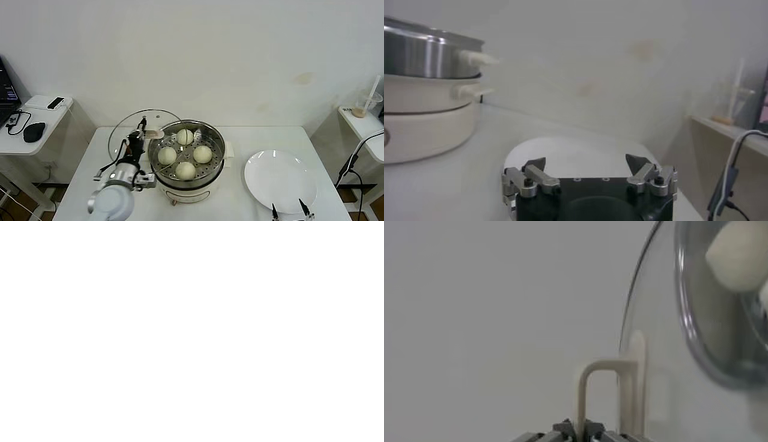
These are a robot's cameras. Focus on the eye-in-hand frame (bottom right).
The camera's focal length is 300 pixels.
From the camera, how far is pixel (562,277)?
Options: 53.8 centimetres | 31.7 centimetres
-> 53.8 centimetres
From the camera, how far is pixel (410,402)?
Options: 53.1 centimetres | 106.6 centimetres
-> 53.1 centimetres
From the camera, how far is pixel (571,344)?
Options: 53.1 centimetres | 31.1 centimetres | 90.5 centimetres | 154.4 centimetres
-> 53.1 centimetres
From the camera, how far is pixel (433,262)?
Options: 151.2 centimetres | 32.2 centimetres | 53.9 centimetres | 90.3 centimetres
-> 53.9 centimetres
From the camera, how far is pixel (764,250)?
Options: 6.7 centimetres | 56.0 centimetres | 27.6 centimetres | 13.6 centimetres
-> 27.6 centimetres
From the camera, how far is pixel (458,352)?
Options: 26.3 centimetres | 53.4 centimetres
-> 53.4 centimetres
